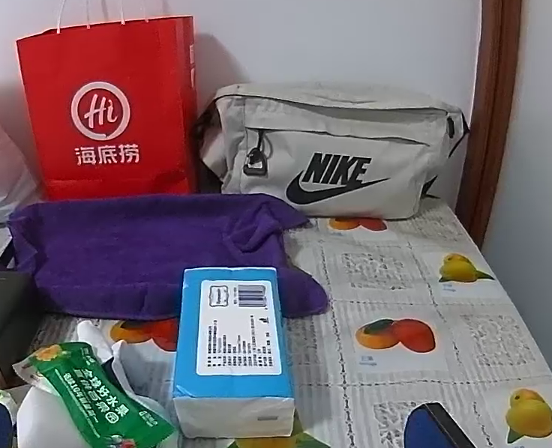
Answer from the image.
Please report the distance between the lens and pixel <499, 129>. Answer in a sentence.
Looking through the camera, pixel <499, 129> is about 0.726 m away.

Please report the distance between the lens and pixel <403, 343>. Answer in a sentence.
Looking through the camera, pixel <403, 343> is about 0.439 m away.

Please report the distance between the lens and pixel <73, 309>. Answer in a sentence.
Looking through the camera, pixel <73, 309> is about 0.437 m away.

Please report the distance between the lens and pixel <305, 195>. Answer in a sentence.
Looking through the camera, pixel <305, 195> is about 0.635 m away.

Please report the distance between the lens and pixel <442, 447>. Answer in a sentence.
Looking through the camera, pixel <442, 447> is about 0.088 m away.

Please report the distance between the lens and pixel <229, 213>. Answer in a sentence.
Looking through the camera, pixel <229, 213> is about 0.624 m away.

